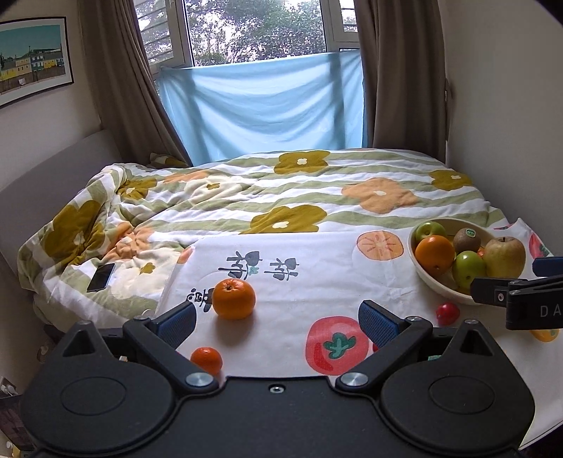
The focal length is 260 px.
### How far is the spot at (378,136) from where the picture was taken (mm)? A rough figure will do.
1396mm

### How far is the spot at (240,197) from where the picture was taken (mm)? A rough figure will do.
1065mm

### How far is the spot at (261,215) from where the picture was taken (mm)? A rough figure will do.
928mm

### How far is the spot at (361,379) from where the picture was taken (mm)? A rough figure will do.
61mm

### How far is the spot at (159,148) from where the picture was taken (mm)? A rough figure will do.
1610mm

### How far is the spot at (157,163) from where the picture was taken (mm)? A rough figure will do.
1593mm

